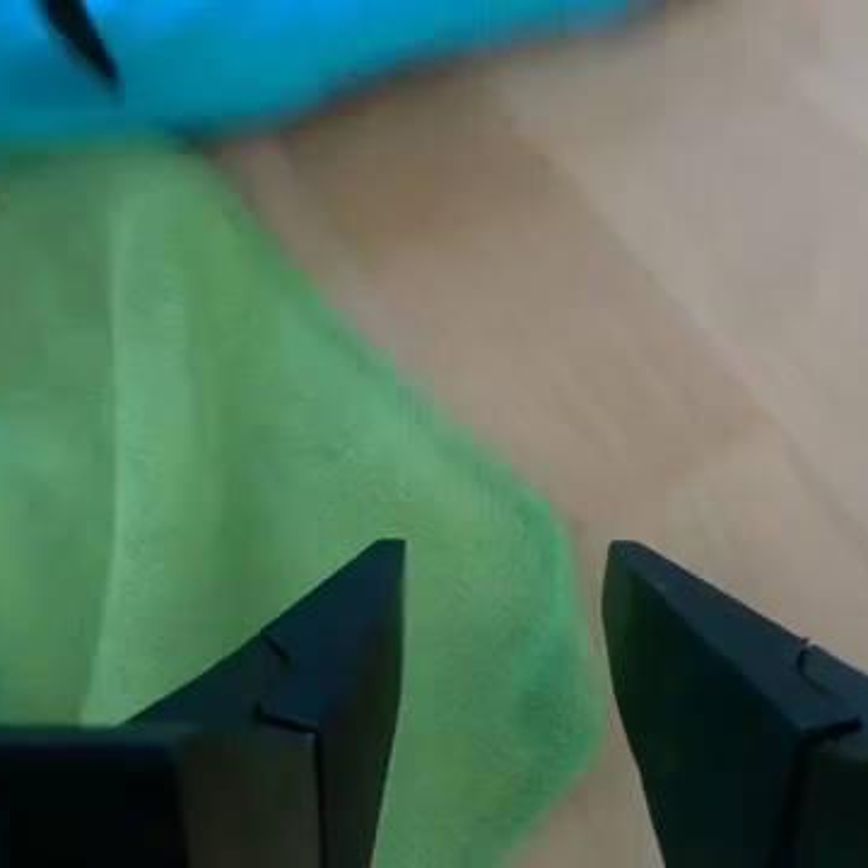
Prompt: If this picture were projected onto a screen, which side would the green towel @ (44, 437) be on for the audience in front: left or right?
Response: left

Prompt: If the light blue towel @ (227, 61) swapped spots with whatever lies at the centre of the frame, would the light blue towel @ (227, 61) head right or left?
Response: right

